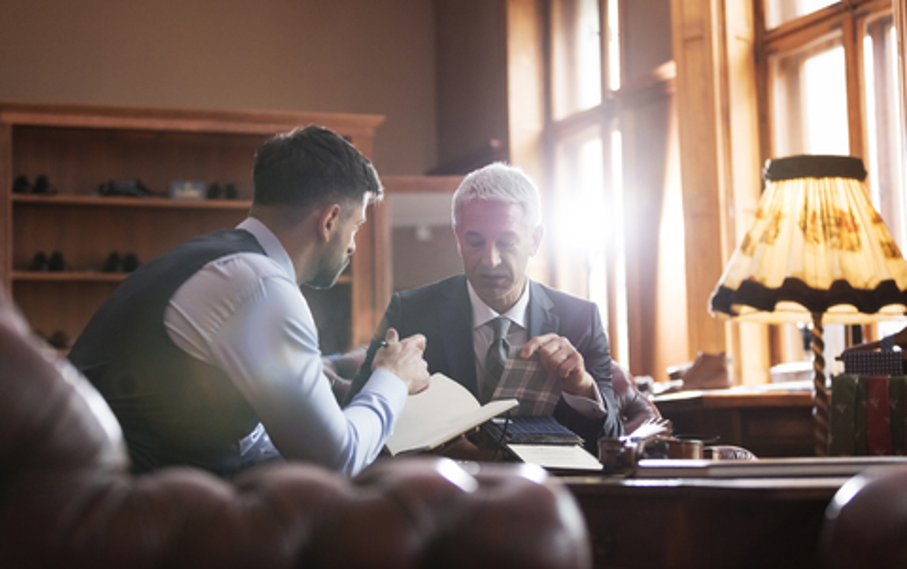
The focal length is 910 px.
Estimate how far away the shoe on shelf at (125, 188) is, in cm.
595.3
